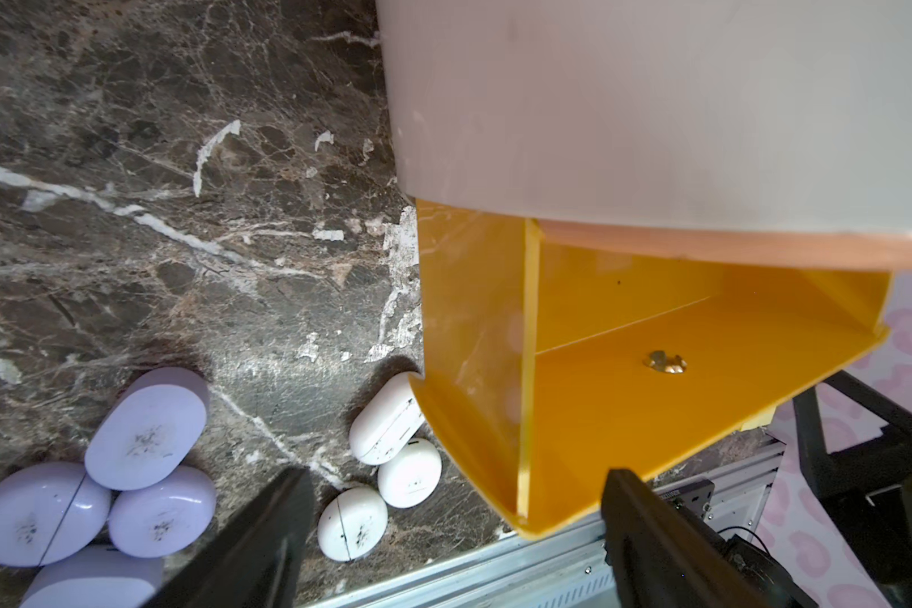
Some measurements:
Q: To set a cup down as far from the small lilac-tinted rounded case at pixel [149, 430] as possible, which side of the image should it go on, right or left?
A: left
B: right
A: B
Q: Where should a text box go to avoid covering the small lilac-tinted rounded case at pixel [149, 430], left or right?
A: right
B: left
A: A
